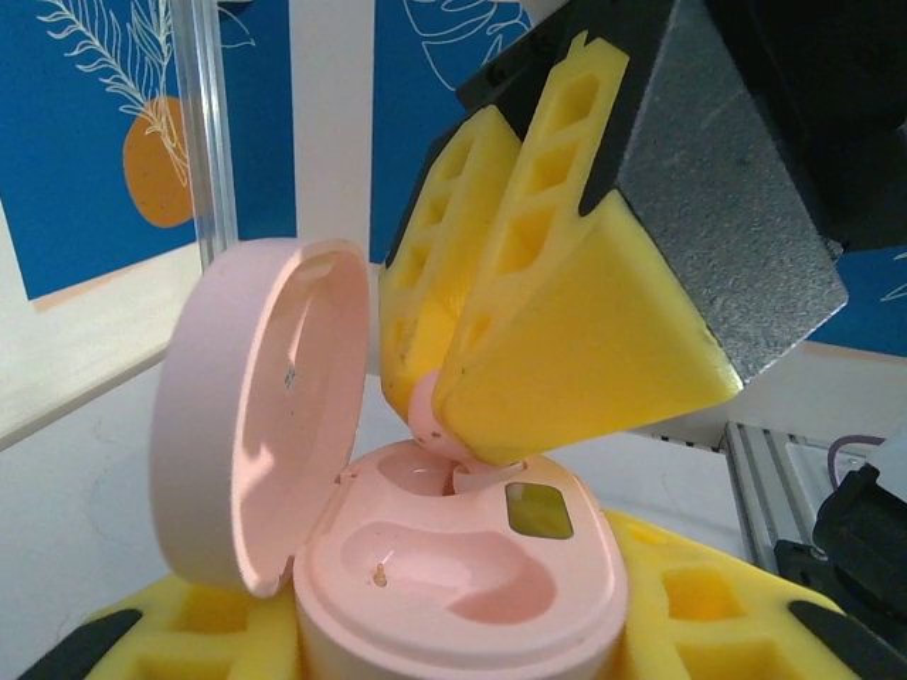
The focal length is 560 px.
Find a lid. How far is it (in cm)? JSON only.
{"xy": [213, 459], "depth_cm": 4.8}
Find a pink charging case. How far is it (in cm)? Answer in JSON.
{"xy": [489, 574], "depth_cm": 6.7}
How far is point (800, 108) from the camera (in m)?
0.089
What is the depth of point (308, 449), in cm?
8.7
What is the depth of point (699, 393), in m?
0.071
